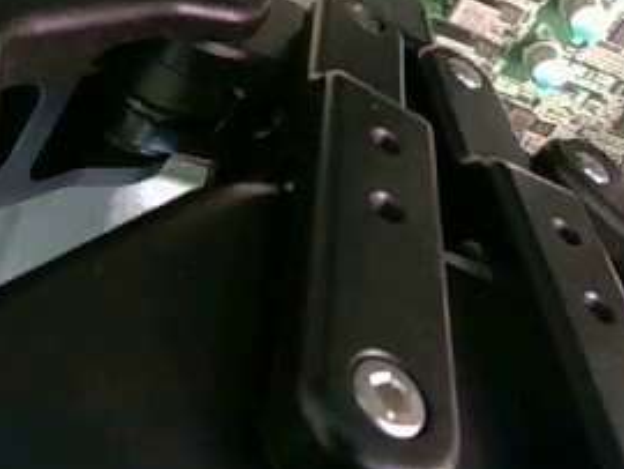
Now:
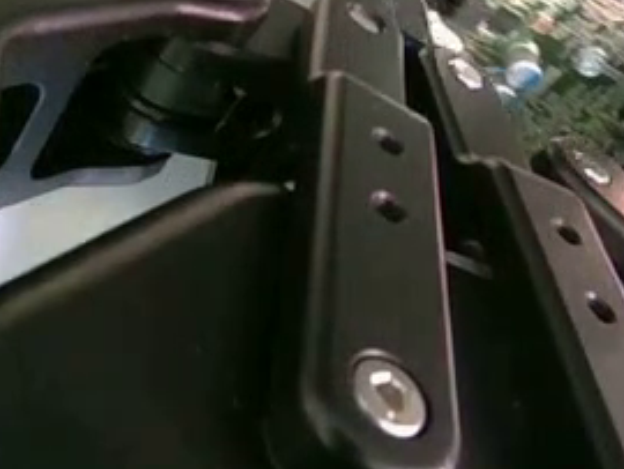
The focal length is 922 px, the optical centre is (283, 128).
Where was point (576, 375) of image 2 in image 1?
on the gripper
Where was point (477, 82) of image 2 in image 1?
on the gripper
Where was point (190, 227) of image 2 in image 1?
on the gripper
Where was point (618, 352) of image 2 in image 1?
on the gripper
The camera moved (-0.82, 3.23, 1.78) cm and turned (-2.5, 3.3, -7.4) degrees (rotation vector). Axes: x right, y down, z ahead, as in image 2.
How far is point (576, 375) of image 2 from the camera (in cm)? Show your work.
In image 1: it moves with the camera, so can't triangulate
Depth by eye ≈ 8.3 cm
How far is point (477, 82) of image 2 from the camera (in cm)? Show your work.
In image 1: it moves with the camera, so can't triangulate
Depth by eye ≈ 13.7 cm
